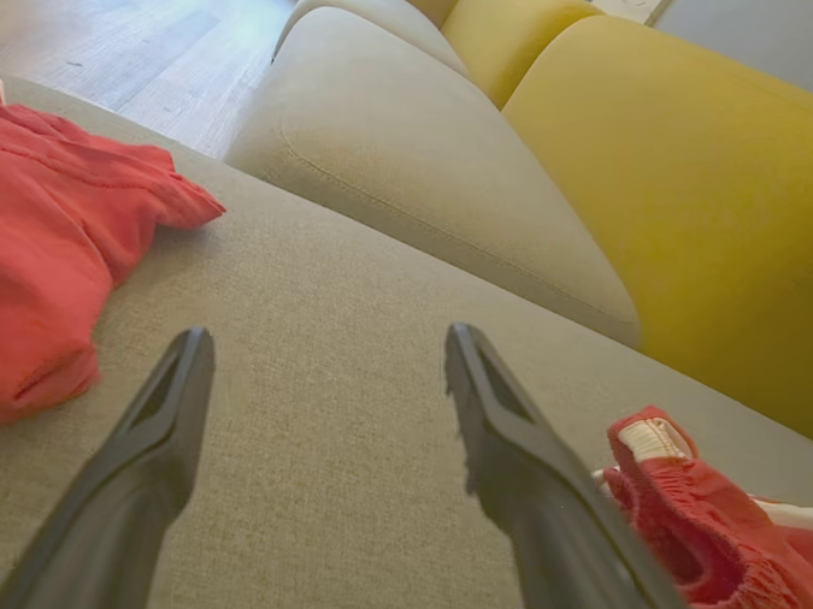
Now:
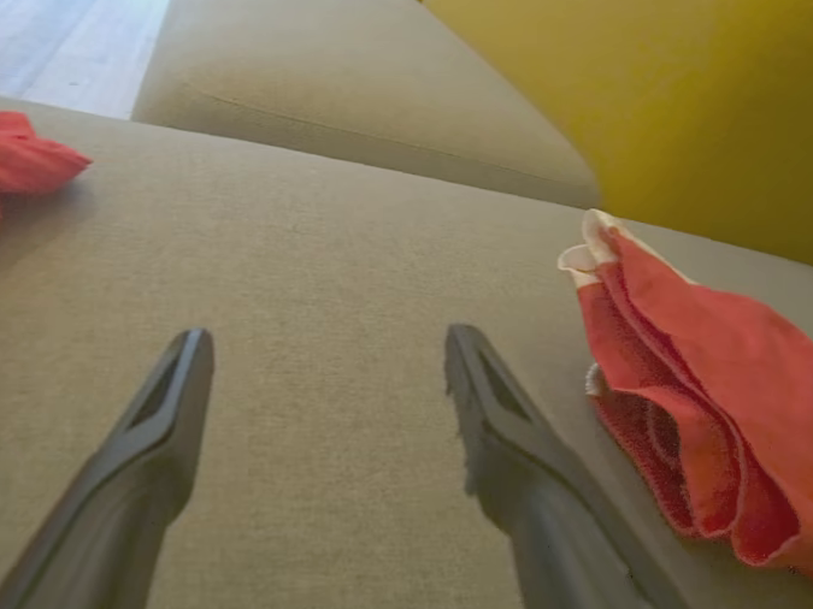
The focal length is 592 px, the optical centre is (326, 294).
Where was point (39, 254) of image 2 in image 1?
[171, 281]
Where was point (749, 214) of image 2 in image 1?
[778, 386]
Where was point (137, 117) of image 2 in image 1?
[233, 162]
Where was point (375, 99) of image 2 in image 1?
[451, 198]
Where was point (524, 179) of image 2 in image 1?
[572, 303]
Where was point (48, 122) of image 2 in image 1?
[182, 160]
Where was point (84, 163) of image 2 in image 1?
[221, 210]
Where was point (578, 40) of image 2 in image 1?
[645, 185]
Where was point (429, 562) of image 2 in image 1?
out of view
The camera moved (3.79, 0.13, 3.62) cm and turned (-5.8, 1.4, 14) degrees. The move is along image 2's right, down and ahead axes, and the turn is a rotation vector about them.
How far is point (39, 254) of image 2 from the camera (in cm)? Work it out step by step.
Match in image 1: (171, 281)
Lens distortion: small
With the camera's turn undone = (171, 281) rotated by (5.8, -1.4, -14) degrees = (149, 261)
Parallax in x = 149 - 39 = 110 px
Pixels from centre = 149 - 326 = -177 px
Depth = (focal length * move right - pixels from centre * move ahead) / parallax = (592 * 3.79 - (-177) * 3.62) / 110 = (2243.68 - (-640.74)) / 110 = 2884.42 / 110 = 26.2 cm
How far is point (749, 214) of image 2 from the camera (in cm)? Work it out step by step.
Match in image 1: (778, 386)
Lens distortion: too large to triangulate
Estimated depth ≈ 70.8 cm
